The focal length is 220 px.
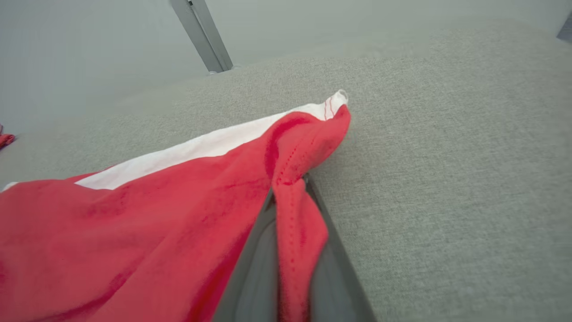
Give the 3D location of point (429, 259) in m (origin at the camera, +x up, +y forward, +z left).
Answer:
(-0.056, 0.122, -0.081)

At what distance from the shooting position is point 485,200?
0.133 meters

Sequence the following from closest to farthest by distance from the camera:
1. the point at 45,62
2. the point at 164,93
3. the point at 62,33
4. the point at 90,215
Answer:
the point at 90,215 < the point at 164,93 < the point at 62,33 < the point at 45,62

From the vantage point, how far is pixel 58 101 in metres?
0.680

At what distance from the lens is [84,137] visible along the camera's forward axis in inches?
11.81

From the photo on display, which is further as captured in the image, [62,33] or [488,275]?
[62,33]

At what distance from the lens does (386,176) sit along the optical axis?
0.512 ft

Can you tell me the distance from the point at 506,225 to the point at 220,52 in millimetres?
654

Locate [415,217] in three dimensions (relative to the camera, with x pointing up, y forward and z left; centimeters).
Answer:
(-3.6, 13.6, -8.1)

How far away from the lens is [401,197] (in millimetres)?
145

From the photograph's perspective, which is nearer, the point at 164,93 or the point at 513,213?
the point at 513,213

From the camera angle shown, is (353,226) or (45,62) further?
(45,62)

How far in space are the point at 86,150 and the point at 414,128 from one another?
37.4 cm

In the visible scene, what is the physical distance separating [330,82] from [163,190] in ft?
0.627

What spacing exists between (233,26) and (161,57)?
219mm

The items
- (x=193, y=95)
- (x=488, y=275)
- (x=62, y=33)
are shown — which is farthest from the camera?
(x=62, y=33)

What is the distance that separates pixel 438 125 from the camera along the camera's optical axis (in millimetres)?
173

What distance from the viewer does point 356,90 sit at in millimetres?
221

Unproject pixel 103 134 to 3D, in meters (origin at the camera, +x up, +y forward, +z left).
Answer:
(0.034, 0.290, 0.245)

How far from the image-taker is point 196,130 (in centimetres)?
23.9

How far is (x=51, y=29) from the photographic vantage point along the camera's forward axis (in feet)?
1.700

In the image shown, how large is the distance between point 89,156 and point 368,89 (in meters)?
0.333

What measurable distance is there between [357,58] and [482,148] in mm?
164
